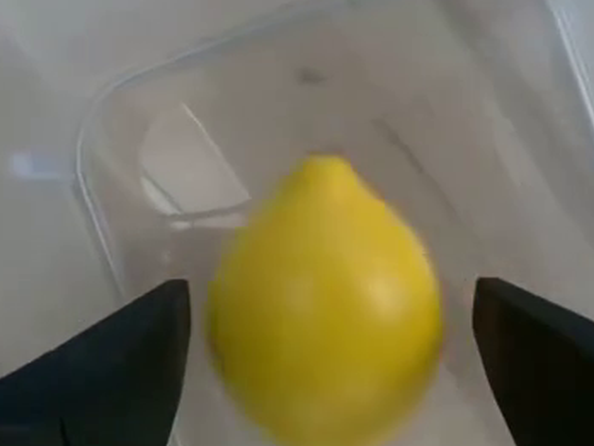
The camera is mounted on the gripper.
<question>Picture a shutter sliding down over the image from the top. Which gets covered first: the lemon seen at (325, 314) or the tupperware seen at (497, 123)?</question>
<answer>the tupperware</answer>
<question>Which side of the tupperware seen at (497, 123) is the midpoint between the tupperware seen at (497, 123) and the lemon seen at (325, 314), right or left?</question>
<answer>left</answer>
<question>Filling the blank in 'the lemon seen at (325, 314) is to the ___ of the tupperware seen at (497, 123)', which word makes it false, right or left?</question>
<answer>right</answer>
